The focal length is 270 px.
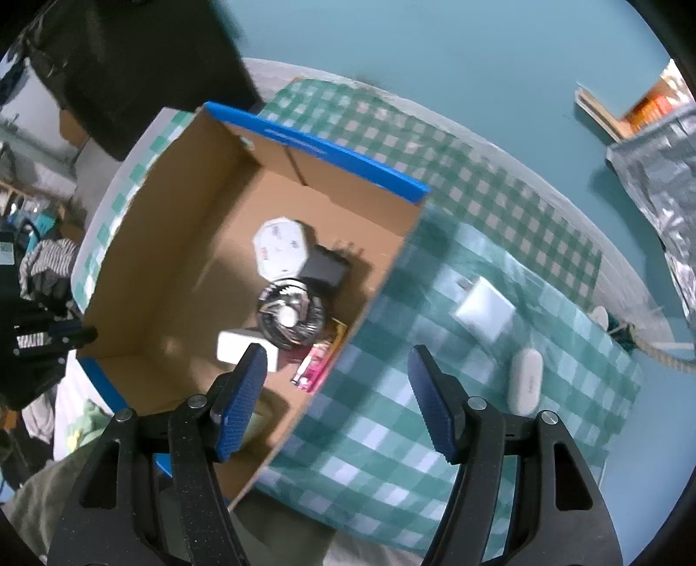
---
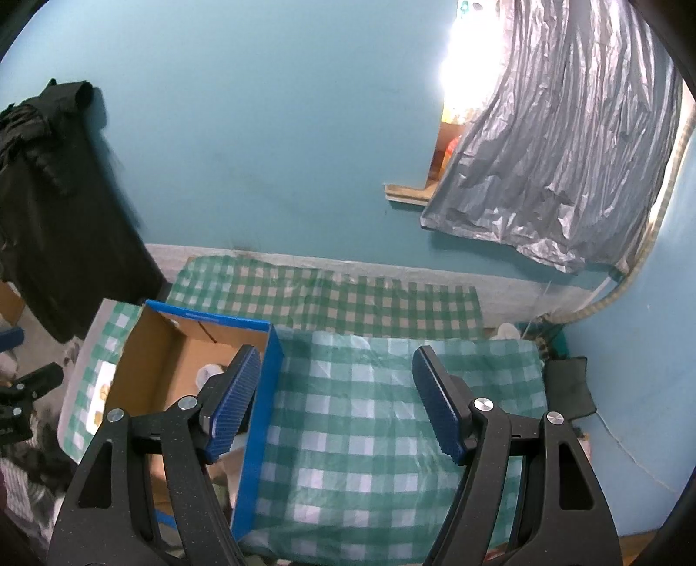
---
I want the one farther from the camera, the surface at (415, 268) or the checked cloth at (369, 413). surface at (415, 268)
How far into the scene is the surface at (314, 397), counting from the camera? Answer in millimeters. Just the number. 389
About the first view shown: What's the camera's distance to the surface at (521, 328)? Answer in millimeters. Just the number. 245
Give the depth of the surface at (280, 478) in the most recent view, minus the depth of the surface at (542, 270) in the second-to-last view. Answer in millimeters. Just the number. -260
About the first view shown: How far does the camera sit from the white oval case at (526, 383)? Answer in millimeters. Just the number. 212
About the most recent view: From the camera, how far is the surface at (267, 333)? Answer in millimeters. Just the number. 362
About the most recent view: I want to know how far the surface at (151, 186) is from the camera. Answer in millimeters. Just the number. 727
